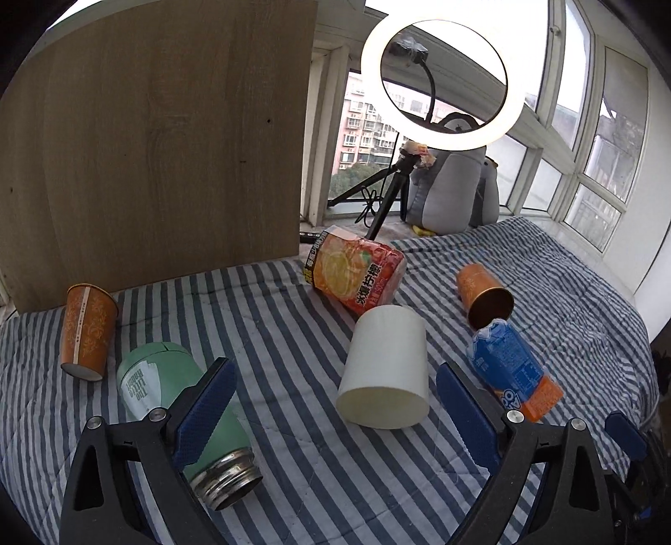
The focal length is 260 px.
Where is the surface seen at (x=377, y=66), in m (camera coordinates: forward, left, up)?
(0.279, -0.061, 0.325)

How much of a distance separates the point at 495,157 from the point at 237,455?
3.391 ft

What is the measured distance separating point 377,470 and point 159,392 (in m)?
0.180

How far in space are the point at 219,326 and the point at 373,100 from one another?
38.6 centimetres

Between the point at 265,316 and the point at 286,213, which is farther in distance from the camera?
the point at 286,213

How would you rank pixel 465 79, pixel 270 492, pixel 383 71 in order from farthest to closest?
1. pixel 465 79
2. pixel 383 71
3. pixel 270 492

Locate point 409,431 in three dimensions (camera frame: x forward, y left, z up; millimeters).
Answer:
(208, -69, -136)

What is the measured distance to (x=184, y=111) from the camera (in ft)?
0.716

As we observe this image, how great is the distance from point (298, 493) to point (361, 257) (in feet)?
0.761

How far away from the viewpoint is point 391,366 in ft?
0.586

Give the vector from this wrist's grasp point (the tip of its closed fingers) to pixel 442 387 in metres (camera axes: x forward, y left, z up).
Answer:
(-0.028, -0.048, -0.011)

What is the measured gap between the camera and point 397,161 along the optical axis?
0.420 metres

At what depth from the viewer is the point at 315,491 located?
0.157 meters

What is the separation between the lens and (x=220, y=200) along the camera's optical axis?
1.005 ft

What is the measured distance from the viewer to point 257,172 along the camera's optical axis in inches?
12.22

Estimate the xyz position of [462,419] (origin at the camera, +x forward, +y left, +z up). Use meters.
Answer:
(0.081, -0.048, -0.051)

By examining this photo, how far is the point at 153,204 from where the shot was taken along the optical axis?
0.261m

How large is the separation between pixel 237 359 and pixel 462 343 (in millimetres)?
266

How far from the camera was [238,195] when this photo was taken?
316mm

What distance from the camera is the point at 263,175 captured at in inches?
12.52

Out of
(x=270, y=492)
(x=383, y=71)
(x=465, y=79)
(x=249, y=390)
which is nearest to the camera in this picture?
(x=270, y=492)

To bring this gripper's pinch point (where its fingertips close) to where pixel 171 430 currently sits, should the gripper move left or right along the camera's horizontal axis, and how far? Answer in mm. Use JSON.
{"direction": "left", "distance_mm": 50}

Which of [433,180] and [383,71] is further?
[433,180]

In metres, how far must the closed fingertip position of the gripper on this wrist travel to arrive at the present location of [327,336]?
0.152

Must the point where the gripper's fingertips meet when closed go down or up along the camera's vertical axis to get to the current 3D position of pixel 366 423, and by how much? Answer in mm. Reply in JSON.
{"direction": "down", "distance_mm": 85}

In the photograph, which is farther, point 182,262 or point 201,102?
point 182,262

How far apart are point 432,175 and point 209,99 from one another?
456 mm
